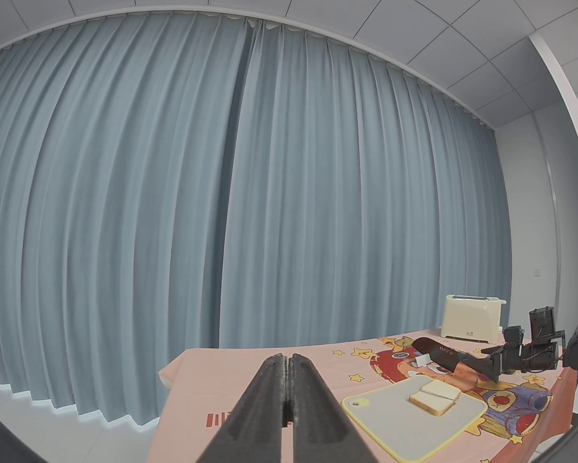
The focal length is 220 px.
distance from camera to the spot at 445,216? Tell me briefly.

The spot at 445,216 sits about 5.3 ft away.

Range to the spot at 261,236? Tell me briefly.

The depth is 3.8 ft.

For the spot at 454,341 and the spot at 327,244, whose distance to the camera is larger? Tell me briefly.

My answer is the spot at 327,244.

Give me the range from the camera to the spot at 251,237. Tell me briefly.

Looks like 3.8 ft.

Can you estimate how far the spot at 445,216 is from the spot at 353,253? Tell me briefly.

That's roughly 3.2 ft.

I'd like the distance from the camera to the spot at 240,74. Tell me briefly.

The spot at 240,74 sits about 4.1 ft away.

